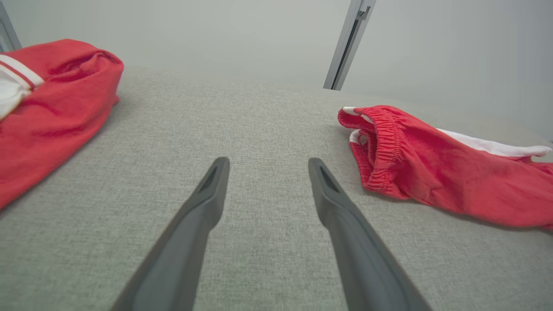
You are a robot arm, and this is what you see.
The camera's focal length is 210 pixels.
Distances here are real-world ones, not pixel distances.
Operator: Pixel x=58, y=284 and pixel x=428, y=20: distance?
Robot: About 0.873 m
Operator: Pixel x=107, y=263 and pixel x=415, y=37: distance?
Robot: About 0.832 m
Operator: Pixel x=468, y=260 and pixel x=376, y=183: distance?
Robot: About 0.093 m
Operator: I wonder if pixel x=291, y=183 is further away from the camera than pixel x=428, y=20. Yes or no?
Robot: No
Operator: Depth estimate for pixel x=415, y=37, please.
Robot: About 0.625 m
Operator: Of pixel x=107, y=263 and pixel x=376, y=183, which has the smaller depth?
Robot: Pixel x=107, y=263
Operator: Who's closer to the camera, pixel x=58, y=284 or pixel x=468, y=260?
Robot: Pixel x=58, y=284
